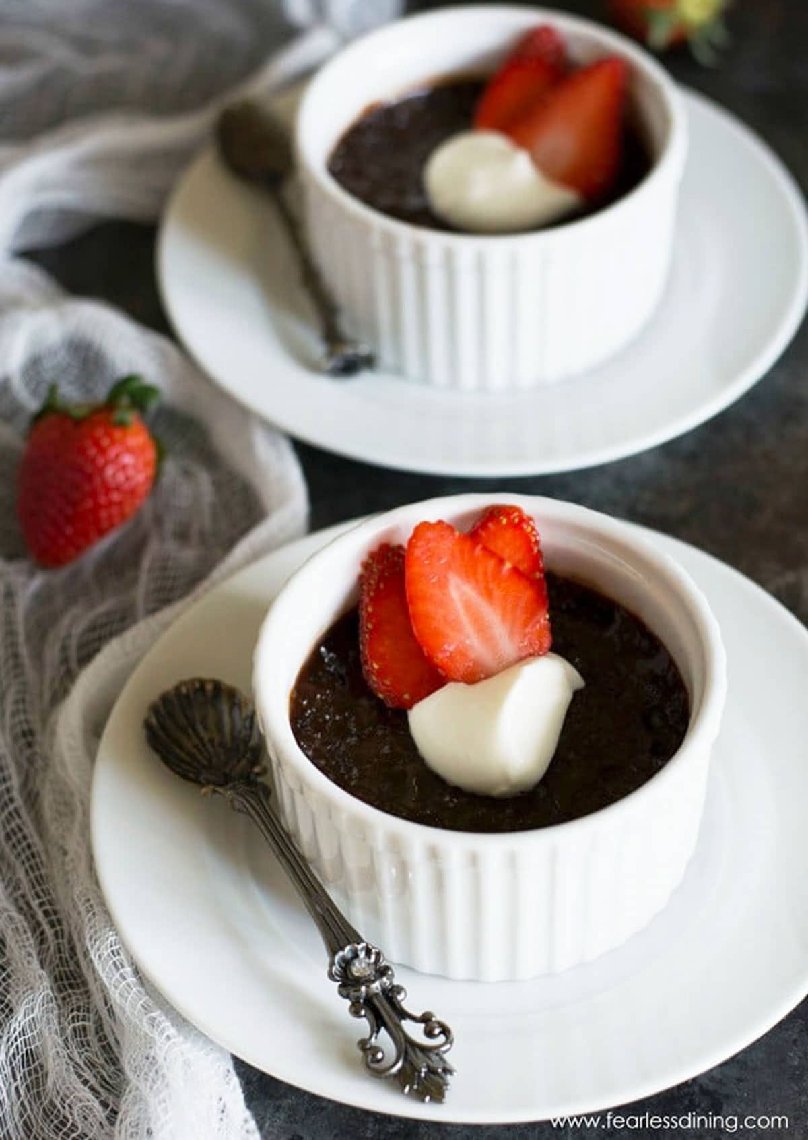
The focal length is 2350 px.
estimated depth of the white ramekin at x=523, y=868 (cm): 42.3
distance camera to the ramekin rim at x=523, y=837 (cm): 41.8
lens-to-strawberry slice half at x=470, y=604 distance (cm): 45.7
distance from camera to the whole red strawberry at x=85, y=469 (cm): 54.7
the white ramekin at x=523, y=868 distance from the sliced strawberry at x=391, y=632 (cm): 6.2
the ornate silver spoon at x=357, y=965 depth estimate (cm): 43.4
